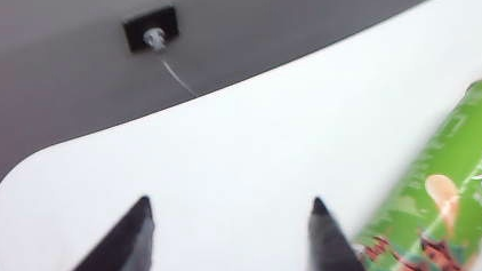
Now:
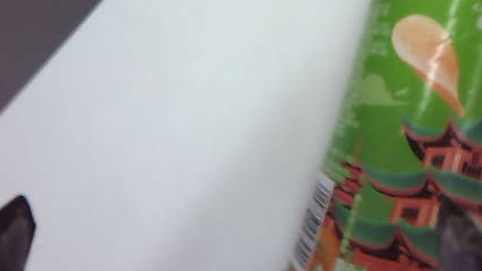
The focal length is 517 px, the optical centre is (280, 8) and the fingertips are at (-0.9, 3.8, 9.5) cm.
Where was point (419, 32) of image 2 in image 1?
[442, 185]
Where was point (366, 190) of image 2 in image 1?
[386, 254]
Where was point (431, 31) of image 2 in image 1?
[449, 187]
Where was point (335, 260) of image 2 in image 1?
out of view
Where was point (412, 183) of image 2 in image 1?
[414, 260]
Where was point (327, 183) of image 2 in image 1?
[358, 247]
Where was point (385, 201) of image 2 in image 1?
[396, 263]
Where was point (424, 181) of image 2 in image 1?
[420, 262]
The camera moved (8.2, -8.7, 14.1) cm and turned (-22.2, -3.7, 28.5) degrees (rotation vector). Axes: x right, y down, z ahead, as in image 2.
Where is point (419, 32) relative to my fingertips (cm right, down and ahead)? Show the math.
Same point in image 1: (442, 185)
Lens distortion: small
Without the rotation = (442, 185) rotated by (22.2, 3.7, -28.5) degrees = (491, -118)
Shift in y = -118 − 32 = -150 px
Pixels from centre = -118 − 8 = -126 px
Depth = (focal length × move down − pixels from centre × move ahead) ÷ shift = (517 × (-8.7) − (-126) × 14.1) ÷ (-150) = (-4497.9 − (-1776.6)) ÷ (-150) = -2721.3 ÷ (-150) = 18.1 cm
Right of the camera = (x − centre x) × depth ÷ focal length = (419 − 280) × 18.1 ÷ 517 = 4.9 cm
Down from the camera = (y − centre y) × depth ÷ focal length = (32 − 8) × 18.1 ÷ 517 = 0.8 cm
Offset = (right, down, depth) − fingertips = (4.9, 0.8, 18.1) − (-0.9, 3.8, 9.5) = (5.8, -3.0, 8.6) cm
Between the fingers? no
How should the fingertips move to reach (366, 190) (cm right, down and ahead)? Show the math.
Same point in image 1: (386, 254)
Lens distortion: small
Without the rotation = (386, 254) rotated by (22.2, 3.7, -28.5) degrees = (463, -34)
Shift in y = -34 − 190 = -224 px
Pixels from centre = -34 − 8 = -42 px
Depth = (focal length × move down − pixels from centre × move ahead) ÷ shift = (517 × (-8.7) − (-42) × 14.1) ÷ (-224) = (-4497.9 − (-592.2)) ÷ (-224) = -3905.7 ÷ (-224) = 17.4 cm
Right of the camera = (x − centre x) × depth ÷ focal length = (366 − 280) × 17.4 ÷ 517 = 2.9 cm
Down from the camera = (y − centre y) × depth ÷ focal length = (190 − 8) × 17.4 ÷ 517 = 6.1 cm
Offset = (right, down, depth) − fingertips = (2.9, 6.1, 17.4) − (-0.9, 3.8, 9.5) = (3.8, 2.3, 7.9) cm
Between the fingers? no
